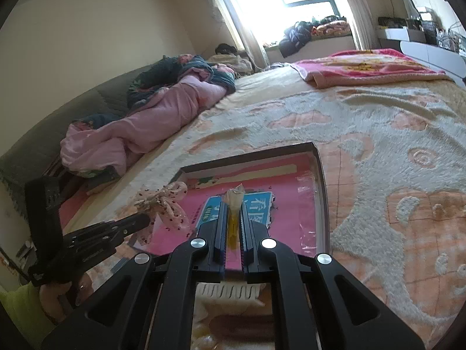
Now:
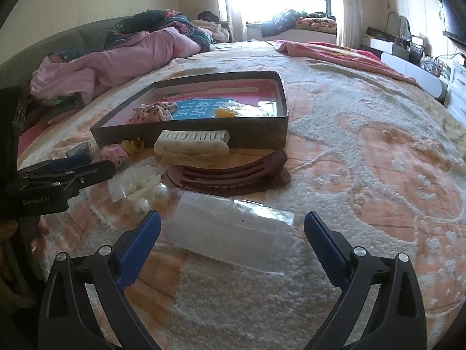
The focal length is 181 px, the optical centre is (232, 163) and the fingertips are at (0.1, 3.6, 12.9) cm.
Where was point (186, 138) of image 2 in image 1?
[222, 294]
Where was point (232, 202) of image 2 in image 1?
out of view
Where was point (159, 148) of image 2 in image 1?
[199, 302]
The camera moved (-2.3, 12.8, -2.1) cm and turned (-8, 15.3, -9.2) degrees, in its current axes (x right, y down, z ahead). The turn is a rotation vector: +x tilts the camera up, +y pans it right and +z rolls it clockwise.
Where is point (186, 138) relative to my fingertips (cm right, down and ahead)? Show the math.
Match in image 1: (222, 294)
Lens distortion: too large to triangulate
Depth by eye ~ 17.1 cm
Right of the camera = (x - centre x) * depth / focal length = (186 - 232) * 17.1 / 181 = -4.3 cm
Down from the camera = (y - centre y) * depth / focal length = (138 - 163) * 17.1 / 181 = -2.4 cm
Offset = (right, down, depth) - fingertips = (-4.3, -2.4, 17.1) - (0.1, 3.6, 12.9) = (-4.4, -6.0, 4.2) cm
Between the fingers? no
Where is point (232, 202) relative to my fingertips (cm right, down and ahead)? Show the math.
Match in image 1: out of view, so can't triangulate
Depth by eye ~ 11.6 cm
Right of the camera = (x - centre x) * depth / focal length = (232 - 232) * 11.6 / 181 = 0.0 cm
Down from the camera = (y - centre y) * depth / focal length = (202 - 163) * 11.6 / 181 = 2.5 cm
Offset = (right, down, depth) - fingertips = (0.0, 2.5, 11.6) - (0.1, 3.6, 12.9) = (-0.1, -1.1, -1.3) cm
Between the fingers? maybe
